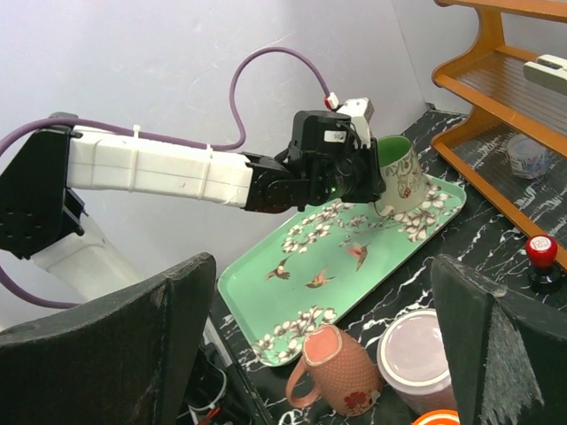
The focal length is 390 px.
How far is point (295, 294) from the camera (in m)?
0.674
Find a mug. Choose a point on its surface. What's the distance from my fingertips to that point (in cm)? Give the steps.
Where the fingertips would meet: at (321, 262), depth ≈ 14.9 cm
Mug: at (337, 363), depth ≈ 43.2 cm
Forward = object depth − fingertip depth = 43.2 − 14.9 = 28.3 cm
Right of the fingertips ≈ 0.3 cm
Down from the fingertips ≈ 14.8 cm
Total distance = √(forward² + right² + down²) = √(28.3² + 0.3² + 14.8²) = 31.9 cm
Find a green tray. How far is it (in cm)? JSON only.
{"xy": [292, 285], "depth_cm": 69.5}
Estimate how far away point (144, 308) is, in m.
0.096
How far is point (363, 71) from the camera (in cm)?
89.6
